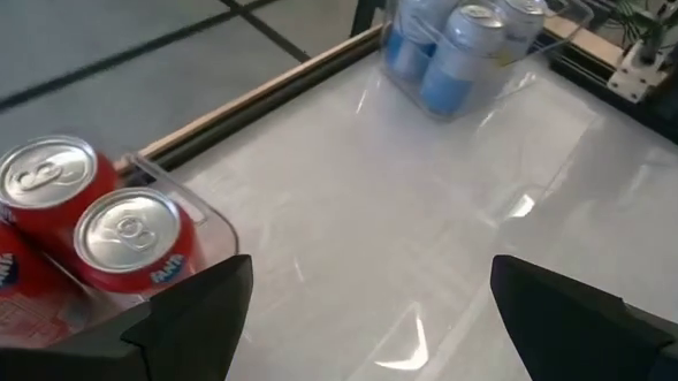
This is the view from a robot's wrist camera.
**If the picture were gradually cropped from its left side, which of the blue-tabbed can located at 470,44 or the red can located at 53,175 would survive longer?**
The blue-tabbed can.

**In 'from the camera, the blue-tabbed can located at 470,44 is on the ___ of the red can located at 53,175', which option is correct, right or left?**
Right.

